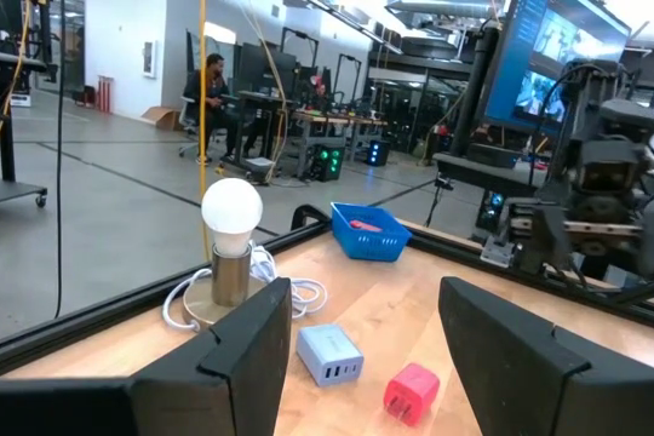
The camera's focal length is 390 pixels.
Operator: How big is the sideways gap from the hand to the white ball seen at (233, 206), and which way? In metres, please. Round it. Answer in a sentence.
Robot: Relative to the jaws, the side-to-side position of the white ball seen at (233, 206) is 0.10 metres left.
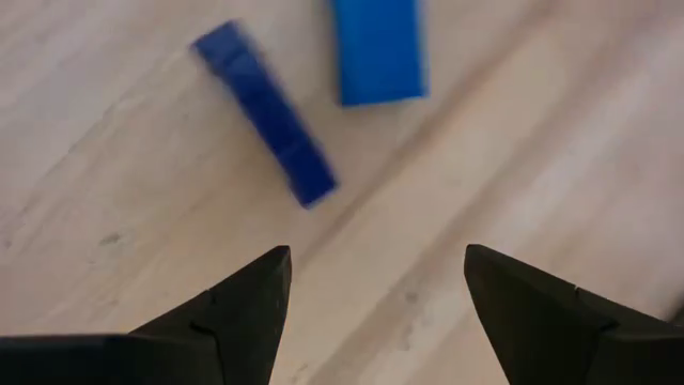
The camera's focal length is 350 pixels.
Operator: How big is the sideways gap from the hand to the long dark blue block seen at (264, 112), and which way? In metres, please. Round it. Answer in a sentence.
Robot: Relative to the jaws, the side-to-side position of the long dark blue block seen at (264, 112) is 0.04 metres left.
